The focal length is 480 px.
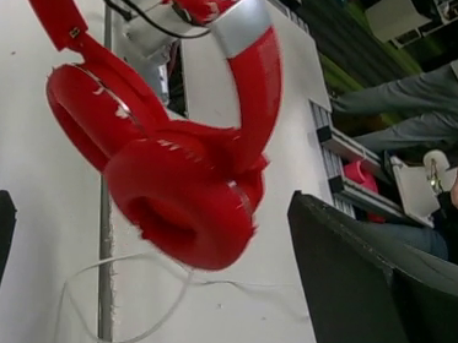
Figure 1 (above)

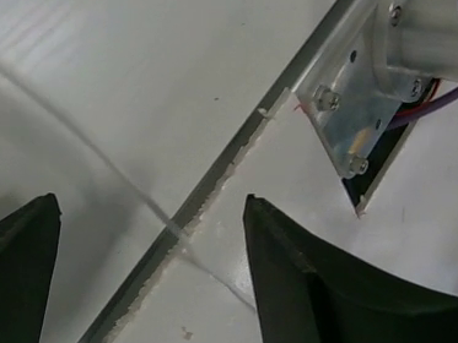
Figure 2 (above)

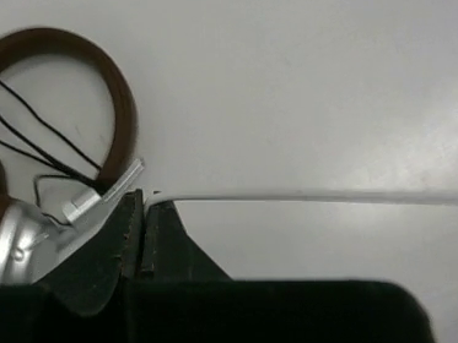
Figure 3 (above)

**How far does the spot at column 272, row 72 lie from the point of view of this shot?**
336 millimeters

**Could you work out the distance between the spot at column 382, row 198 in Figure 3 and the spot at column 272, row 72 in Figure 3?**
110 millimeters

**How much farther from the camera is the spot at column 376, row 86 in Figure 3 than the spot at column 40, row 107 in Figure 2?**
176 millimeters

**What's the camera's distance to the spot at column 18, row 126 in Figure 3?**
354 millimeters

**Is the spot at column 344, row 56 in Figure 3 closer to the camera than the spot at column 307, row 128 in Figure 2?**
No

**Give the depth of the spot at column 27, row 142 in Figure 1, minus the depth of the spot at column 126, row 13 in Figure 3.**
65 millimeters

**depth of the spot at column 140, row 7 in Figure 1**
560 millimeters

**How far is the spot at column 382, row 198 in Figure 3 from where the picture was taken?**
317 millimeters

